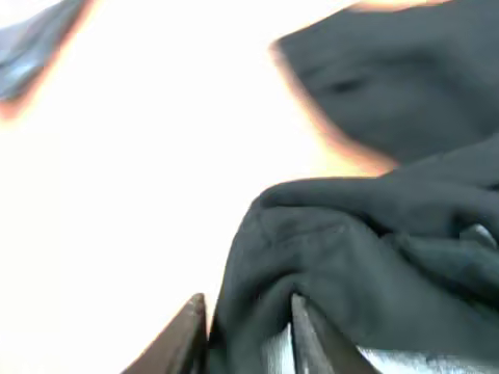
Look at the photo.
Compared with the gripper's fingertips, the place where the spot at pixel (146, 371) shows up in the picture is lower.
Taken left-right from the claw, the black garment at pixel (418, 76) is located 12 centimeters right.
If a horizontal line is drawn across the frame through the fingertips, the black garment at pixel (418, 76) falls above it.
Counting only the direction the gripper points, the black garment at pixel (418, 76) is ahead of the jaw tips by 20 centimeters.
